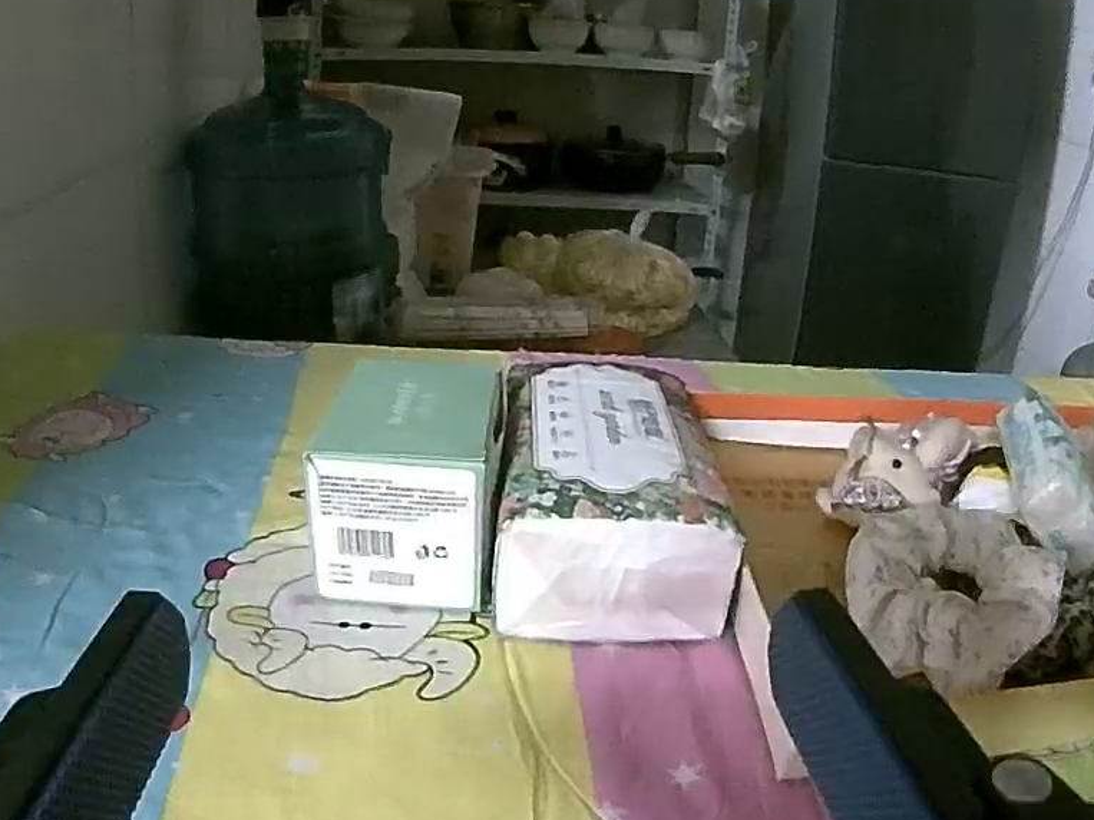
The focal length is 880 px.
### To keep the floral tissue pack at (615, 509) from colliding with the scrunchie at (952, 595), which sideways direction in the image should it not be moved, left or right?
right

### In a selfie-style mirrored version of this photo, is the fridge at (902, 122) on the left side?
yes

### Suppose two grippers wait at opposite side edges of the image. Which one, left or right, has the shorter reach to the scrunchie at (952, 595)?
right

